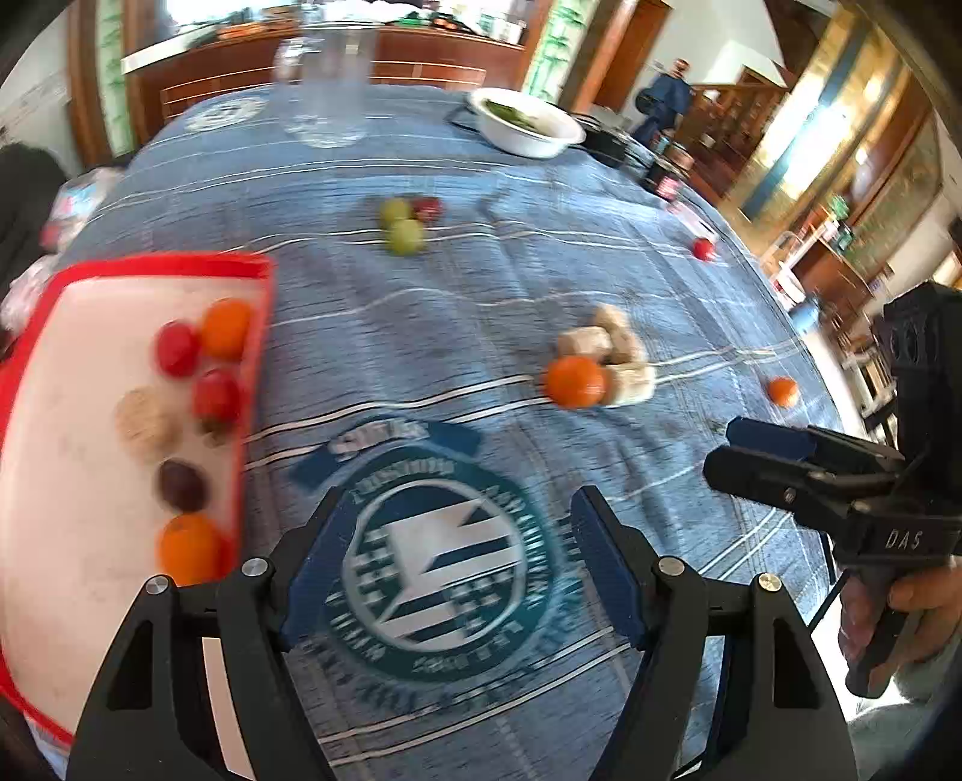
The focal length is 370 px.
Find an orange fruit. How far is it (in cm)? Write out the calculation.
Position in the image: (572, 378)
Edge pixels: (574, 355), (574, 408)
Size in the image = 408 - 355 = 53 px
Physical size ≈ 3.0 cm
Depth = focal length × physical size / size in the image = 370 × 3.0 / 53 = 20.9 cm
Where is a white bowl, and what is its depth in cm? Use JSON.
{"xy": [563, 131], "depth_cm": 39.0}
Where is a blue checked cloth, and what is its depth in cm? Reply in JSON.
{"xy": [449, 331], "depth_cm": 21.3}
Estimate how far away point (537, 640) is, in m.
0.15
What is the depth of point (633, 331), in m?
0.27
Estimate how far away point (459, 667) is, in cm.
13.8
